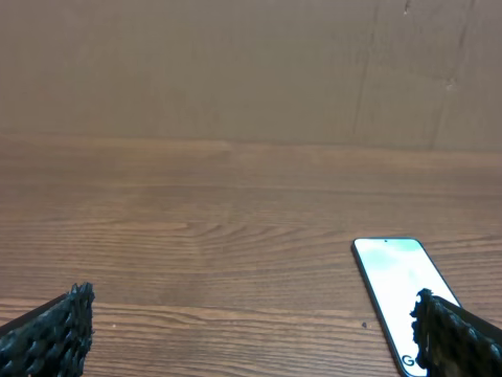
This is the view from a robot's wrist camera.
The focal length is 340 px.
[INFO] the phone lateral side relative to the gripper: right
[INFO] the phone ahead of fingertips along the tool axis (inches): 7.6
